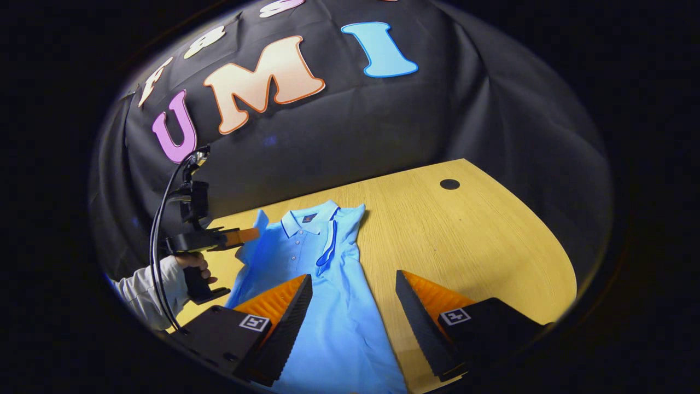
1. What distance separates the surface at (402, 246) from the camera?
about 31.0 centimeters
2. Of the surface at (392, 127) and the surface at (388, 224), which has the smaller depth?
the surface at (388, 224)
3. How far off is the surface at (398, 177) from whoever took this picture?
about 52.4 centimeters
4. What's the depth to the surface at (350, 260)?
about 30.2 centimeters
